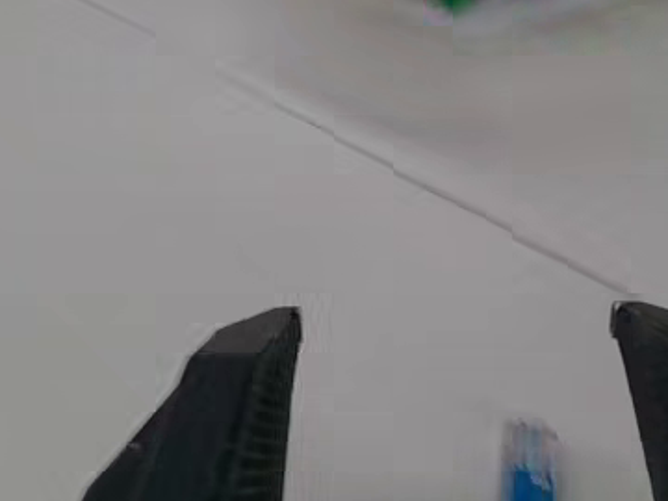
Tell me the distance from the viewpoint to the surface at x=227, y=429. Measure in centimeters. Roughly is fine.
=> Roughly 7 cm from the viewpoint.
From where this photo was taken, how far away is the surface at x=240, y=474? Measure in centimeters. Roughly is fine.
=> Looks like 7 cm.
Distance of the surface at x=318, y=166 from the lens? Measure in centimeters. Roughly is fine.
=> 22 cm or so.
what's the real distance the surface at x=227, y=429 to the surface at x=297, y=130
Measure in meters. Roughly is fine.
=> Approximately 0.17 m.
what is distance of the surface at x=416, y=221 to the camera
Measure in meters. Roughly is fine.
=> About 0.21 m from the camera.
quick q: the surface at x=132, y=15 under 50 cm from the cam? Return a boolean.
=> true
